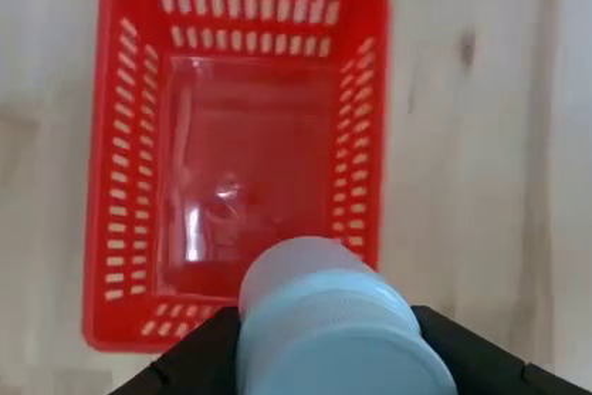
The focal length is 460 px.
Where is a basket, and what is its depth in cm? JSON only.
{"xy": [239, 128], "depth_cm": 23.3}
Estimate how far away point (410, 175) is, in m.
0.241
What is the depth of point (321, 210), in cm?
23.6
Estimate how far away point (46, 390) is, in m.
0.231
